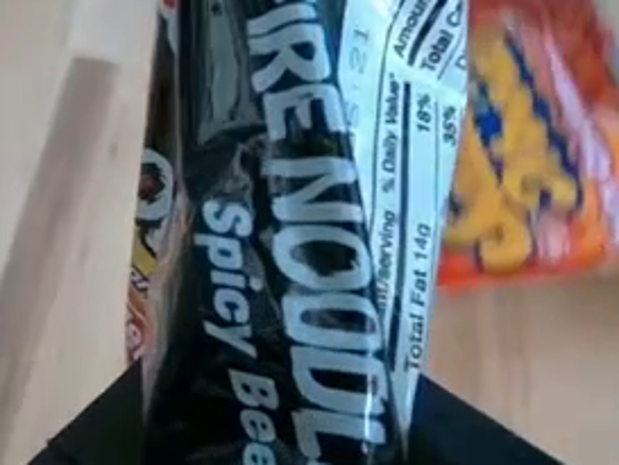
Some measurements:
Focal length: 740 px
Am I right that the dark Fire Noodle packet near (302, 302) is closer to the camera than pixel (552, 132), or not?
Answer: Yes.
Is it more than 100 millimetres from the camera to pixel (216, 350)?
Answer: No.
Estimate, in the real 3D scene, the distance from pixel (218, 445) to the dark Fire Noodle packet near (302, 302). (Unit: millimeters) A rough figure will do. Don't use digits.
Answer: Sixteen millimetres.
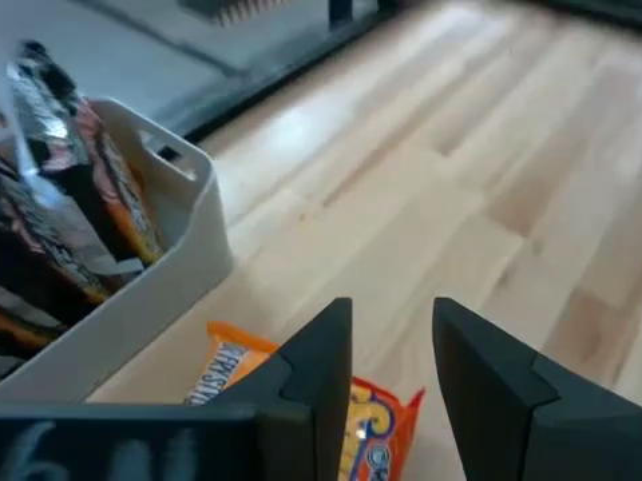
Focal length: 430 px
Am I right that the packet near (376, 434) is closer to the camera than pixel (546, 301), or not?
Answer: Yes.
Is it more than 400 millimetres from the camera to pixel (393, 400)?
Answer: No.
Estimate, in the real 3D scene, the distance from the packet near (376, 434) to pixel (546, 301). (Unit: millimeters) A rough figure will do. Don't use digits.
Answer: One hundred fifty-two millimetres.
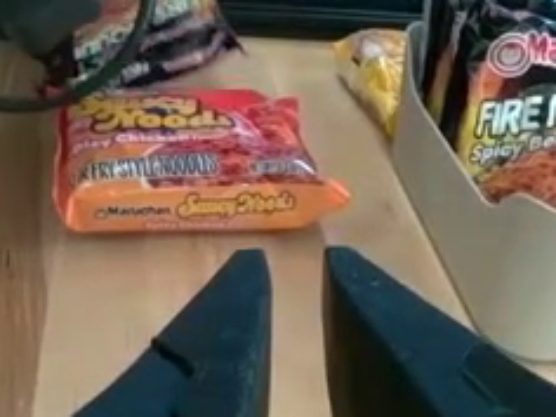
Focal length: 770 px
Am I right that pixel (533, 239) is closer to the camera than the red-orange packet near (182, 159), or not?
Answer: Yes.
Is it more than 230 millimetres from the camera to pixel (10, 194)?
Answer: Yes.
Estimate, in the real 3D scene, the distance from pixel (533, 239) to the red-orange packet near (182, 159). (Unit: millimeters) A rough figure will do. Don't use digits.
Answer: One hundred sixty-two millimetres.
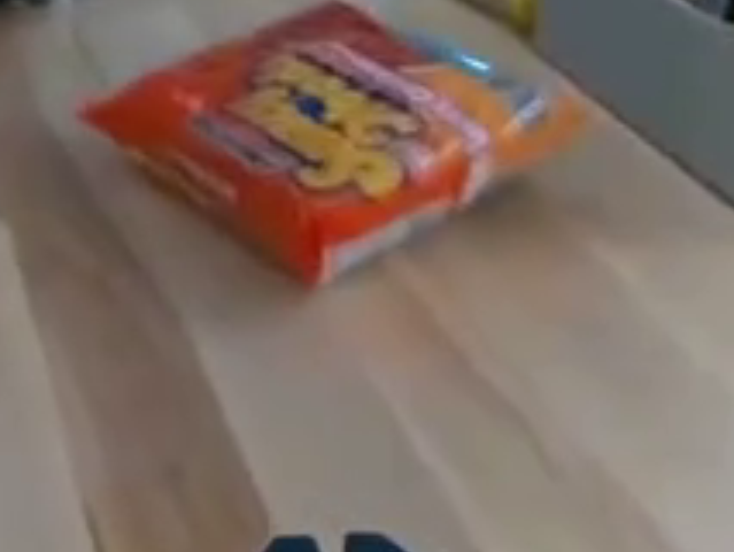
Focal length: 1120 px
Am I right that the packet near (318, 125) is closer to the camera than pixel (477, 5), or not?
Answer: Yes.
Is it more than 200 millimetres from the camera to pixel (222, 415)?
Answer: Yes.
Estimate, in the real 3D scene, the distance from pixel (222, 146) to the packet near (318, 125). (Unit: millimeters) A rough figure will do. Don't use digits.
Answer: Thirty-two millimetres.
